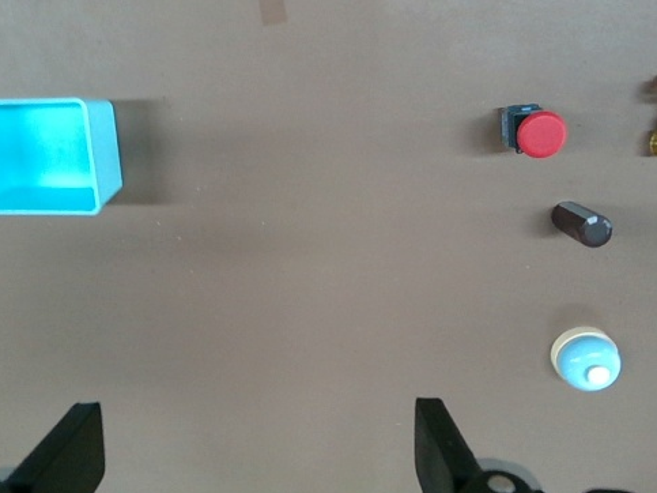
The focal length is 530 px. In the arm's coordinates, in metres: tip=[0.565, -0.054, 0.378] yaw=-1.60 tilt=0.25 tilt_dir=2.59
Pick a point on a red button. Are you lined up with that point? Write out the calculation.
Red button: at (543, 128)
Going straight down, the gripper lands at: (331, 160)
Gap right in the image ≈ 0.178 m
Gap up in the image ≈ 0.042 m
Image right, in the arm's axes = (cos(yaw), sin(yaw)) = (cos(-1.60), sin(-1.60)) = (-0.029, -1.000)
Image up, in the arm's axes = (-sin(yaw), cos(yaw)) = (1.000, -0.029)
Move = gap right × image right + gap up × image up = 0.178 × (-0.029, -1.000) + 0.042 × (1.000, -0.029) = (0.037, -0.179) m
Target = tip + move = (0.565, -0.054) + (0.037, -0.179) = (0.602, -0.233) m
Distance to move = √(0.037² + (-0.179)²) = 0.183 m
Lined up (within 0.02 m)? 0.183 ≥ 0.02, so no
